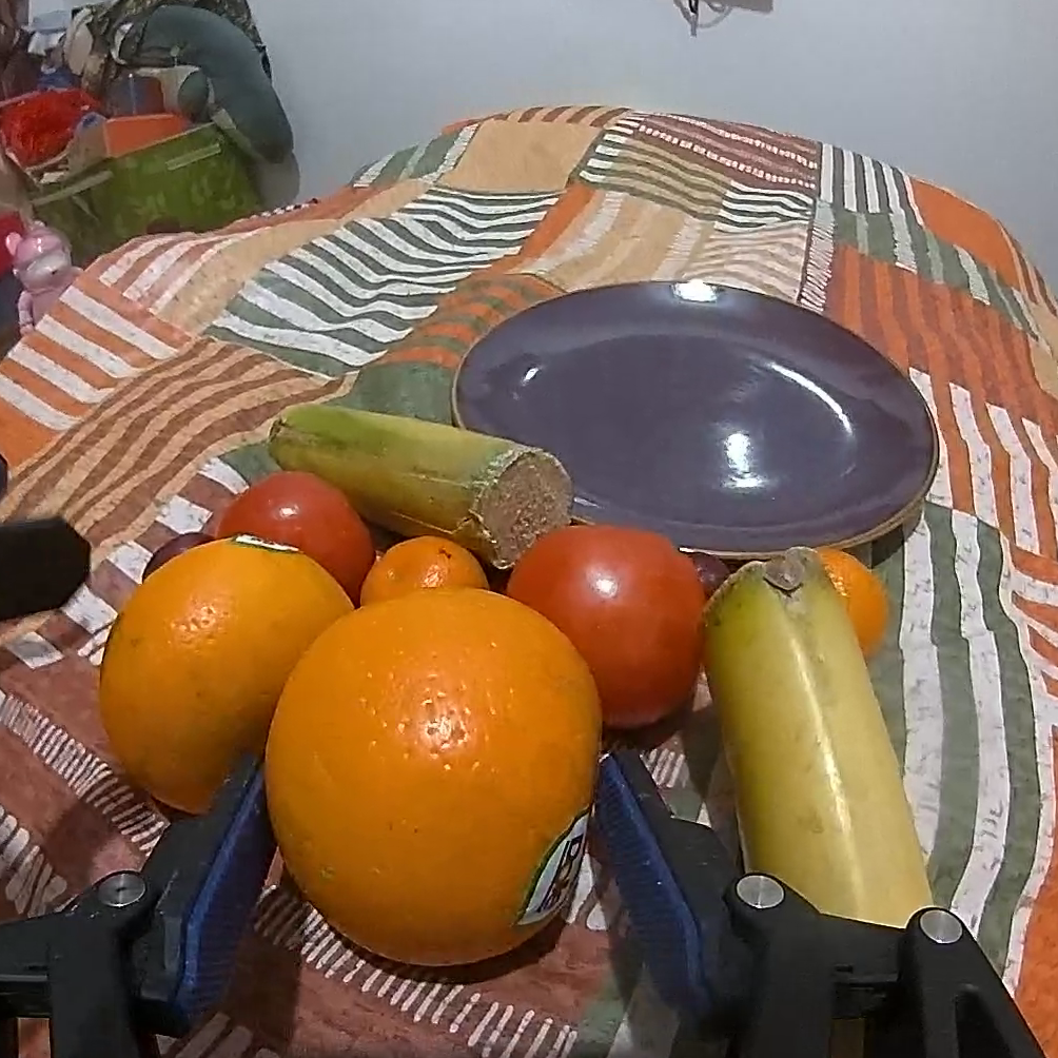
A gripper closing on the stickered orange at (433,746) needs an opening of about 2 in.
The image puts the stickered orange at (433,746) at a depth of 4 in.
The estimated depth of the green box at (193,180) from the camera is 48 in.
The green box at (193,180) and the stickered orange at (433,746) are 64 in apart.
